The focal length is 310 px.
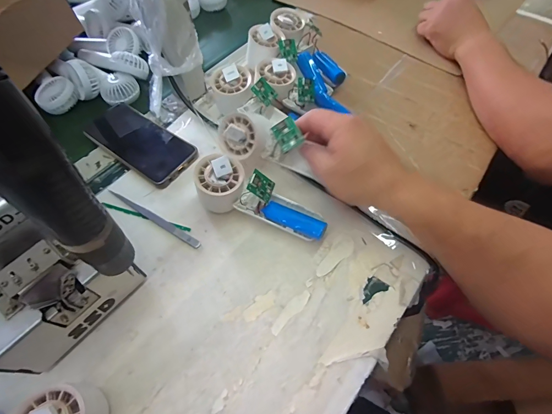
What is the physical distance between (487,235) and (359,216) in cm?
13.0

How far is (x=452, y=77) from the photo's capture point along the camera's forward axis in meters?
0.53

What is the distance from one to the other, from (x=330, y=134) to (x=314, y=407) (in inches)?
10.28

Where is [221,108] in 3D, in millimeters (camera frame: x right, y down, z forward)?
(-83, -148, 469)

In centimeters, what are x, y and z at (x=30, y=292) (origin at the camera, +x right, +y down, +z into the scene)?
(-19.4, 6.7, 24.0)

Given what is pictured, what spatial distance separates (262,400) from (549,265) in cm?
28.2

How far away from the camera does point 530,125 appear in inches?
16.18

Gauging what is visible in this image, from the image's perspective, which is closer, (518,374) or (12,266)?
(12,266)

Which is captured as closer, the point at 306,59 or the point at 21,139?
the point at 21,139

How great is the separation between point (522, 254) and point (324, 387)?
217 mm

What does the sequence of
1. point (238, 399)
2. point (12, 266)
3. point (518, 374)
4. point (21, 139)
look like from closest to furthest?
point (21, 139) < point (12, 266) < point (238, 399) < point (518, 374)

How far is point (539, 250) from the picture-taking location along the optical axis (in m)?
0.28

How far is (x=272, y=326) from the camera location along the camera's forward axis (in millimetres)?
327

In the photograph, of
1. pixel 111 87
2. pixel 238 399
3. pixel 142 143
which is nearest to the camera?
pixel 238 399

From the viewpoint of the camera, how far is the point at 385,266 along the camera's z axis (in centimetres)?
36.1

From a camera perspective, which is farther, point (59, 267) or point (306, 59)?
point (306, 59)

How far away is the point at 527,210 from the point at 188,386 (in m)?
0.63

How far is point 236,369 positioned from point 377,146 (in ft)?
0.86

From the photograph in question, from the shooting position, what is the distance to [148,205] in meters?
0.39

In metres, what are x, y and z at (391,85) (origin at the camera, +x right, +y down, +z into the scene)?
(0.186, -0.197, 0.516)

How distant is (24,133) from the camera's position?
5.36 inches

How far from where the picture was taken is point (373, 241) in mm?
373

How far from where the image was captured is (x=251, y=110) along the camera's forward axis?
436 mm
